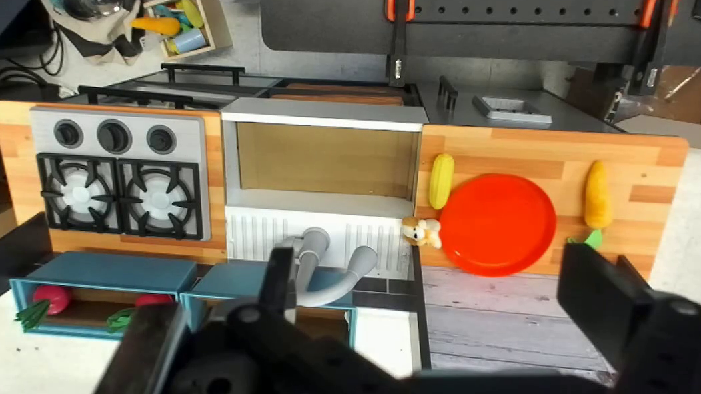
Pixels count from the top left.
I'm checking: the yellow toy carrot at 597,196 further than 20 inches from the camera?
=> Yes
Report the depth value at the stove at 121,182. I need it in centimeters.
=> ~86.6 centimeters
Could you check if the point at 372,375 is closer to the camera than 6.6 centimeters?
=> No
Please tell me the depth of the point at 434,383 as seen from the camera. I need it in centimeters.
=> ~9.3 centimeters
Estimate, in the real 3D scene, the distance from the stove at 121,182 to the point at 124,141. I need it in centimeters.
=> ~7.6 centimeters
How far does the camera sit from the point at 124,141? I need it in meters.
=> ~0.844 meters
